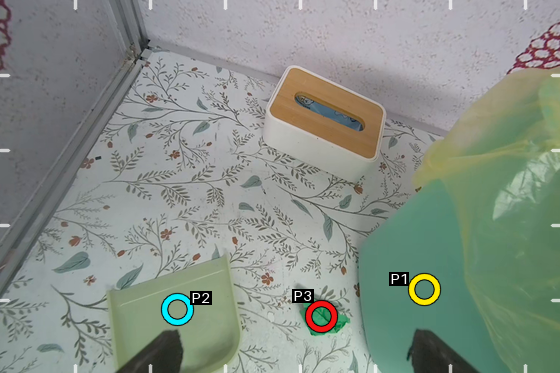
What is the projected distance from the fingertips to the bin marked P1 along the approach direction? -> ~9.4 centimetres
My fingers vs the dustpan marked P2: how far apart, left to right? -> 13.3 centimetres left
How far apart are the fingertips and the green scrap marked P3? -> ~23.1 centimetres
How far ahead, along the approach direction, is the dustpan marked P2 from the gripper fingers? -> ~14.5 centimetres
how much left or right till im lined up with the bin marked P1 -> 11.0 centimetres right
